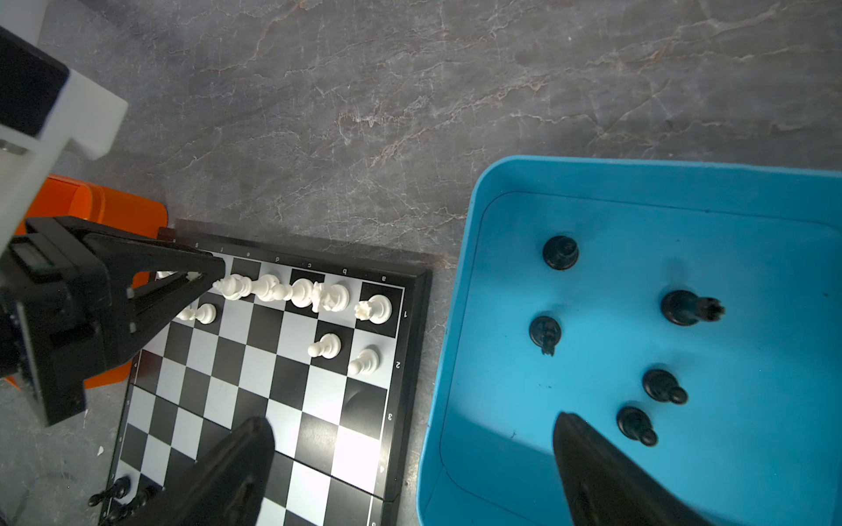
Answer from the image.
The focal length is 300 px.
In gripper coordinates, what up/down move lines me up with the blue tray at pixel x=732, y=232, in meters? Shift 0.03 m up.
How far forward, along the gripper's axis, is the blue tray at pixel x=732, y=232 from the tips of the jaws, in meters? 0.08 m from the fingertips.
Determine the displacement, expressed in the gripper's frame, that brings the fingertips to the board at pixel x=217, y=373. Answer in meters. It's 0.16 m left, 0.10 m down and 0.12 m forward.
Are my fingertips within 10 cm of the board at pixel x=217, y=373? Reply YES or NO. NO
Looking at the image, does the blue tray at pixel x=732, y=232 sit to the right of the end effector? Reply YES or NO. YES
